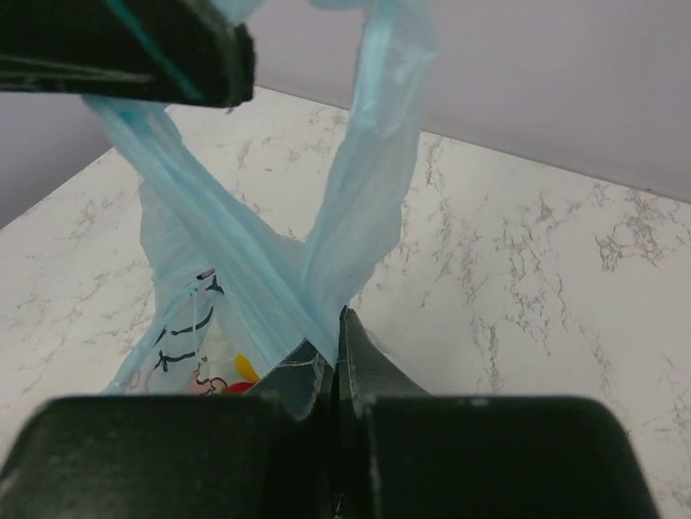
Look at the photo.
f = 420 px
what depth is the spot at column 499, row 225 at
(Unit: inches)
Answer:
about 19.6 inches
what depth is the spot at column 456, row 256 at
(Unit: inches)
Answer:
about 18.8 inches
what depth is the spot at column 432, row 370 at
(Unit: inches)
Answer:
about 15.8 inches
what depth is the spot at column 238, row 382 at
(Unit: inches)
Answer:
about 16.0 inches
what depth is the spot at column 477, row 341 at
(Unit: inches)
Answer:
about 16.2 inches
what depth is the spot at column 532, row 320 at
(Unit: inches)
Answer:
about 16.5 inches
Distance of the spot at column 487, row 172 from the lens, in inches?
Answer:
about 21.8 inches
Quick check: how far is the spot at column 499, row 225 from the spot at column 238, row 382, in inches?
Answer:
about 13.4 inches
